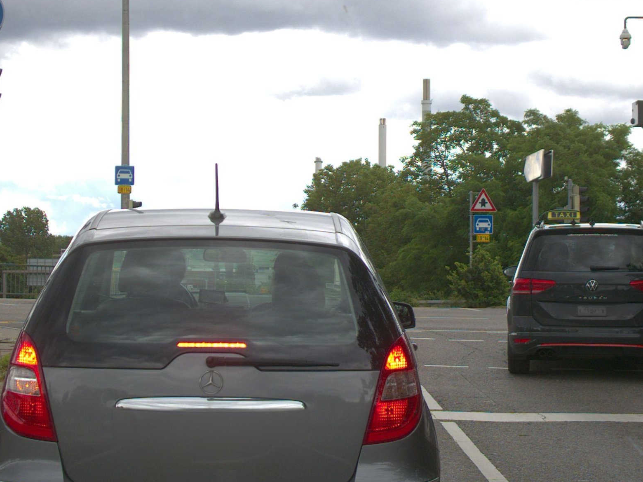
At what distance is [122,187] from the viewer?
4284 centimetres

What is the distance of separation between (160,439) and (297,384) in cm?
54

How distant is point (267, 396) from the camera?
200 inches

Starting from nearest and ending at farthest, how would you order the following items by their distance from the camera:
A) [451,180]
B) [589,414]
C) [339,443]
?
1. [339,443]
2. [589,414]
3. [451,180]

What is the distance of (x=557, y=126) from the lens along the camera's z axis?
60643mm

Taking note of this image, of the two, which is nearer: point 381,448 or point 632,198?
point 381,448

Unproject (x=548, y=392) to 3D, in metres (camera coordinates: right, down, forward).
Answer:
(2.16, 1.43, 13.53)

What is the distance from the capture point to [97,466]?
5053 mm

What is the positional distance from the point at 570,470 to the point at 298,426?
169 inches

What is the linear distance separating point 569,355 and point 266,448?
9.34 m

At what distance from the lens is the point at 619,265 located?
1406 centimetres

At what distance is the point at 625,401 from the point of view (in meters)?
12.7

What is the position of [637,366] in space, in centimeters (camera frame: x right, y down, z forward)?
(322, 127, 1446)

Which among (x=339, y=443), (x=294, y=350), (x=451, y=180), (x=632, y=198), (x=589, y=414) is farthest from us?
(x=451, y=180)

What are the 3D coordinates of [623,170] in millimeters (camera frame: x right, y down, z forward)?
(11686, -2720, 55052)

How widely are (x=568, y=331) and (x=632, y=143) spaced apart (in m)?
46.4

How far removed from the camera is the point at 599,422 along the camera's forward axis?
11.3 metres

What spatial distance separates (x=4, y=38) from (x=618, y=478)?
9.18 metres

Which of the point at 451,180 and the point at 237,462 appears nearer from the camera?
the point at 237,462

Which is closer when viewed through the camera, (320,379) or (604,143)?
(320,379)

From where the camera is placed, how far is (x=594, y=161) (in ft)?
177

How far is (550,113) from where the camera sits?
201ft

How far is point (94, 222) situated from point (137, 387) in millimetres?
683
